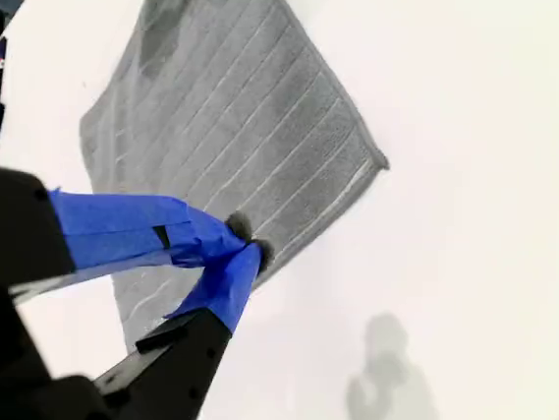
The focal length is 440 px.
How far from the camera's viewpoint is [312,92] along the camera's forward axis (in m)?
0.29

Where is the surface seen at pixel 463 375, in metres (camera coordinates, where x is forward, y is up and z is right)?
(0.203, -0.075, 0.084)

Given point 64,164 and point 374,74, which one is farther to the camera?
point 64,164

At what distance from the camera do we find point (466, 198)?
0.22m

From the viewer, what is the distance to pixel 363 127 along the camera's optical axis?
0.26m

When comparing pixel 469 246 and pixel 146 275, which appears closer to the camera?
pixel 469 246

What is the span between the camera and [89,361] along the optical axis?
435 mm

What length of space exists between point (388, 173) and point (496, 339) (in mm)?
99

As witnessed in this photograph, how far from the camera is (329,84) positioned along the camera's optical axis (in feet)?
0.93

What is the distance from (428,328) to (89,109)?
48.7 centimetres

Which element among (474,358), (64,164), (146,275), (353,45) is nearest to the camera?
(474,358)

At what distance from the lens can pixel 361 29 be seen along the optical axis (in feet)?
0.91

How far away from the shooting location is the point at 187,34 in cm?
41.3

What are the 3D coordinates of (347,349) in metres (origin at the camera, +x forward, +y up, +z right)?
(0.245, -0.077, 0.037)

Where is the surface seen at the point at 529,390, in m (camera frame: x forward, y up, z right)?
(0.185, -0.075, 0.104)

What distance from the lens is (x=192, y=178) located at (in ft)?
1.20

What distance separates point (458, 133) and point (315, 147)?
88 mm

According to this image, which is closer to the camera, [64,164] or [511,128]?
[511,128]

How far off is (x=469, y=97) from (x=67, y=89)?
0.56 metres

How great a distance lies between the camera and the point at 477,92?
22.1 cm

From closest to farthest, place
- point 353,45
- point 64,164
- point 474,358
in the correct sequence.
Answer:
point 474,358, point 353,45, point 64,164

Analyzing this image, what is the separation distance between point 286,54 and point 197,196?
128 millimetres

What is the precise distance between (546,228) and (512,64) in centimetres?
8.1
